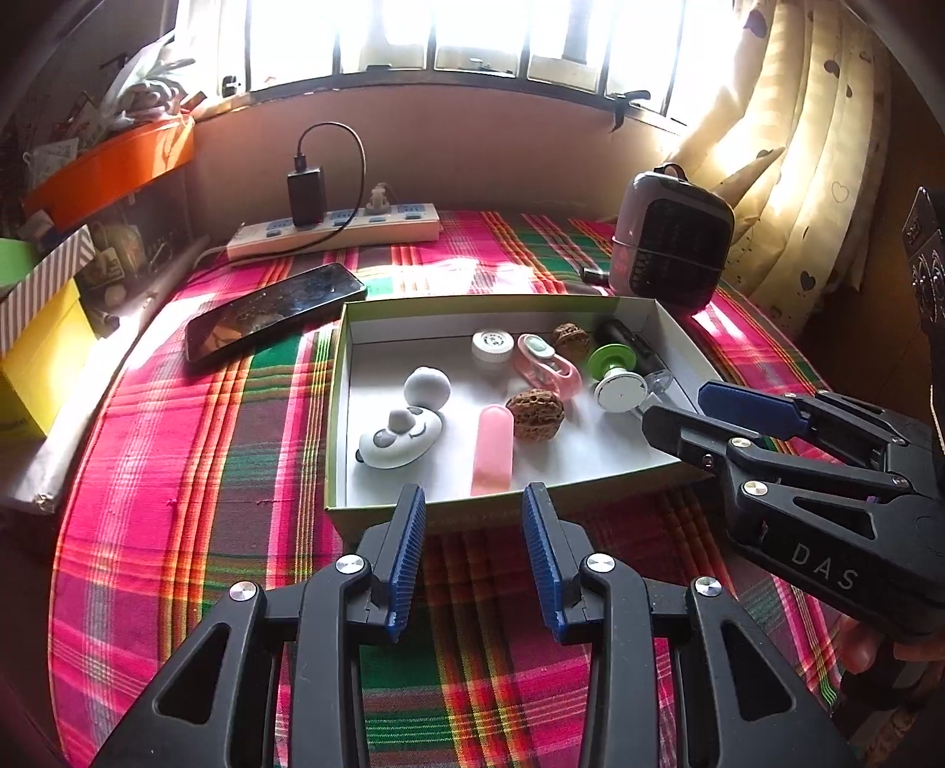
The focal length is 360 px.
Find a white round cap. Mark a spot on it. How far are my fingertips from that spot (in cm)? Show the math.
Where the fingertips would meet: pixel (471, 495), depth ~ 13.1 cm
White round cap: pixel (491, 346), depth ~ 22.6 cm
Forward = object depth - fingertip depth = 22.6 - 13.1 = 9.5 cm
Right of the fingertips ~ 1.2 cm
Down from the fingertips ~ -6.9 cm
Straight-line distance = sqrt(forward**2 + right**2 + down**2) = sqrt(9.5**2 + 1.2**2 + (-6.9)**2) = 11.8 cm
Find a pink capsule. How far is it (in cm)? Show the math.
Pixel: (491, 450)
Edge pixels: (475, 449), (513, 453)
Size in pixels = sqrt((513 - 475)**2 + (453 - 449)**2) = 38 px
Actual size ~ 1.8 cm
Distance from the camera = focal length * actual size / size in pixels = 360 * 1.8 / 38 = 17.1 cm
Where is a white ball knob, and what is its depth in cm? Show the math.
Pixel: (426, 384)
Edge pixels: (404, 386), (450, 391)
Size in pixels = sqrt((450 - 404)**2 + (391 - 386)**2) = 46 px
Actual size ~ 2.6 cm
Distance from the camera = focal length * actual size / size in pixels = 360 * 2.6 / 46 = 20.3 cm
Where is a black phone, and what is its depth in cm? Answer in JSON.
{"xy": [272, 311], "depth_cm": 25.6}
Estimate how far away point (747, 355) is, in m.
0.299
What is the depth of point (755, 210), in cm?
44.7
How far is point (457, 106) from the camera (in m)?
0.401
